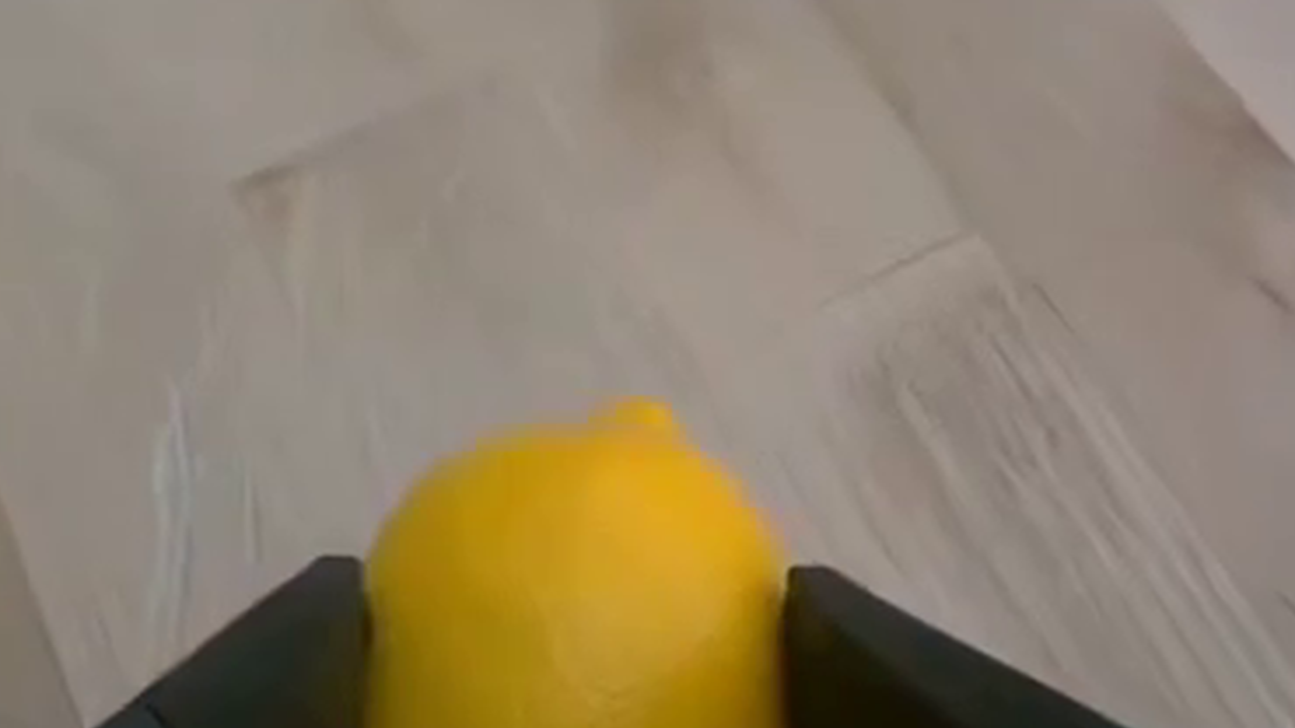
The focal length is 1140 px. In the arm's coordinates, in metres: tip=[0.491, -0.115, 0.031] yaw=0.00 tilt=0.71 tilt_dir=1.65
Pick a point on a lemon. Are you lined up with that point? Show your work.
Lemon: pixel (575, 722)
Spot straight below the gripper: (592, 607)
Gap right in the picture ≈ -0.002 m
Gap up in the picture ≈ -0.012 m
Picture right, in the arm's axes = (cos(yaw), sin(yaw)) = (cos(0.00), sin(0.00)) = (1.000, 0.000)
Picture up, in the arm's axes = (-sin(yaw), cos(yaw)) = (0.000, 1.000)
Move = gap right * picture right + gap up * picture up = -0.002 * (1.000, 0.000) + (-0.012) * (0.000, 1.000) = (-0.002, -0.012) m
Target = tip + move = (0.491, -0.115) + (-0.002, -0.012) = (0.489, -0.127) m
Distance to move = sqrt((-0.002)^2 + (-0.012)^2) = 0.012 m
Lined up (within 0.02 m)? 0.012 < 0.02, so yes
